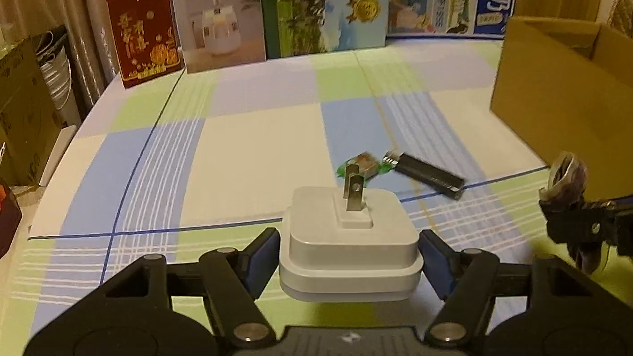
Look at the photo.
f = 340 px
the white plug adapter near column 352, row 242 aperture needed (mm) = 57
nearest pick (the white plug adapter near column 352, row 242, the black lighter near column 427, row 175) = white plug adapter
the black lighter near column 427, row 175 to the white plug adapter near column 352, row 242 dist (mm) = 199
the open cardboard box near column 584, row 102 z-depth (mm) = 260
